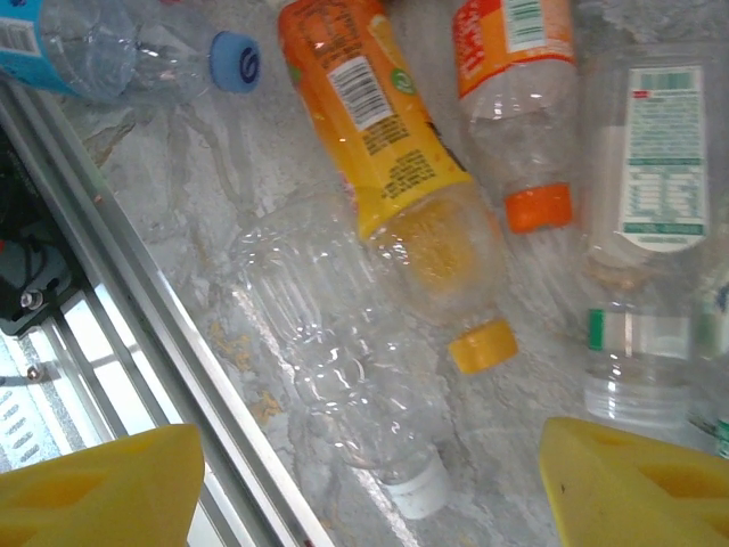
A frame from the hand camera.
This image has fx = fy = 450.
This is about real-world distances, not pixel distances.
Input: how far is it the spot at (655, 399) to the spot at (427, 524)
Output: I'd say 13.3cm.
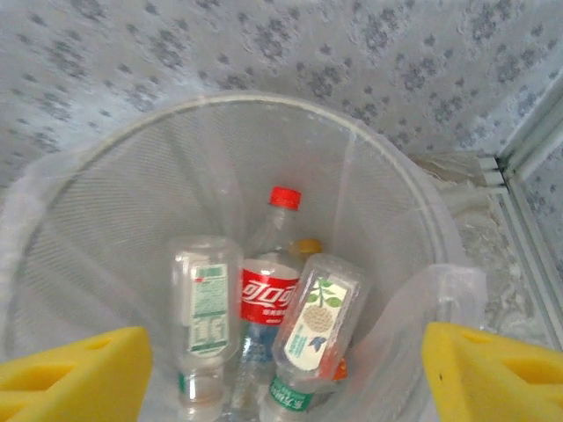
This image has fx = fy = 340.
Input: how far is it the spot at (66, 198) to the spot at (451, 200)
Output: I'd say 49.6cm.
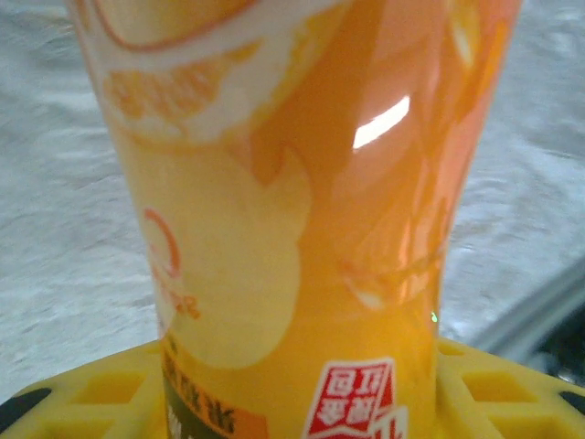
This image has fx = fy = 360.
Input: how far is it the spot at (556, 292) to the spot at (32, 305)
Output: I'd say 40.7cm.
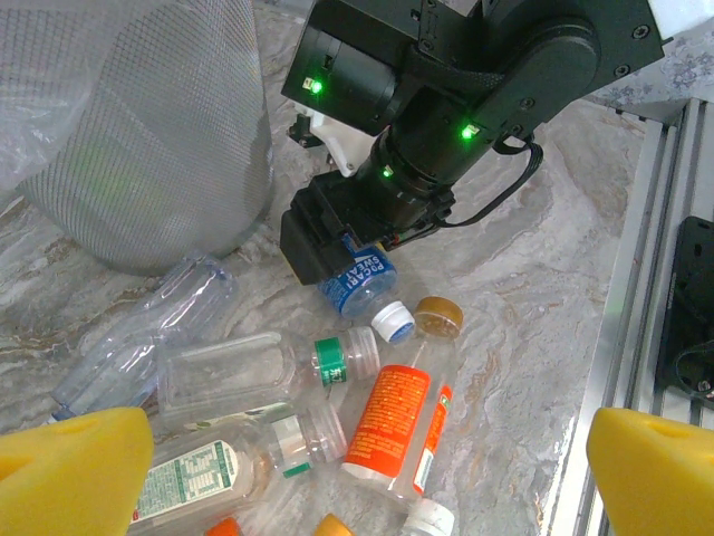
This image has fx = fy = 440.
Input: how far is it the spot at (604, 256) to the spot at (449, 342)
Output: I'd say 19.0cm.
